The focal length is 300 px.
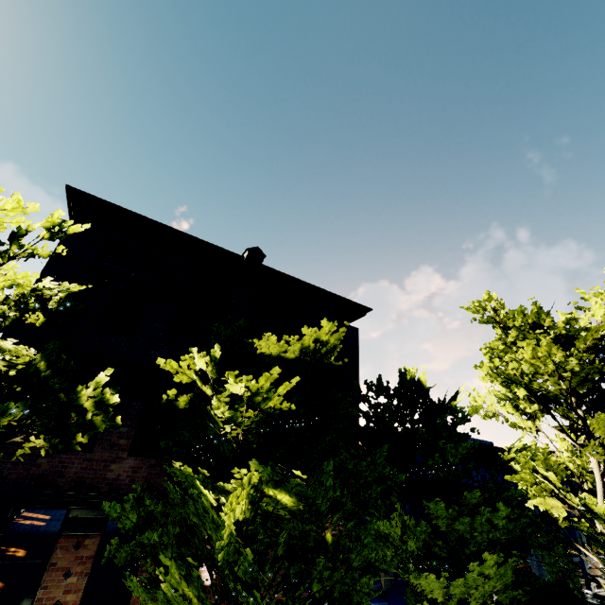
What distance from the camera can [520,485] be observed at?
43.9 feet

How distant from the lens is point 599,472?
40.7 feet

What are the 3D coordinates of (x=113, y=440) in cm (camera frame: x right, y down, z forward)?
(-483, 352, 775)

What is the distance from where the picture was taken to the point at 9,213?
3893 mm

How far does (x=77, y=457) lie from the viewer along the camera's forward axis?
23.8 feet

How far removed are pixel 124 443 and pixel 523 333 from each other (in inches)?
660

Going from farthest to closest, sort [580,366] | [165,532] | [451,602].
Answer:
[580,366] > [451,602] > [165,532]

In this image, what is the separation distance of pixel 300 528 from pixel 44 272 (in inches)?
346

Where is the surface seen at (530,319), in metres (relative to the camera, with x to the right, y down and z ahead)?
(10.71, 0.82, 14.20)

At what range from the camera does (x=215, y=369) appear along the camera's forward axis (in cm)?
557

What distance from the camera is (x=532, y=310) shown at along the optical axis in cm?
1403

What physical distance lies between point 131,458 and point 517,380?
1542cm

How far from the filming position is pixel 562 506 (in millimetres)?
13977

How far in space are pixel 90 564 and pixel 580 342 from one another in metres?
20.0

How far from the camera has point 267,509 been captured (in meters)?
4.68

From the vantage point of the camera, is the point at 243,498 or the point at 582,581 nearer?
the point at 243,498

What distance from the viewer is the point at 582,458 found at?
1386cm

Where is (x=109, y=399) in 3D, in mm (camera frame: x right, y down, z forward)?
(-2986, 1496, 4672)

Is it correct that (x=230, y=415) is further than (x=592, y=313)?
No

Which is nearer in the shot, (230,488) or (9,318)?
(230,488)

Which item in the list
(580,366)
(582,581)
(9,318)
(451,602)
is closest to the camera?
(9,318)

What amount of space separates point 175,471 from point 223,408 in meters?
1.31

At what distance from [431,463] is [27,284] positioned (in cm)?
1044
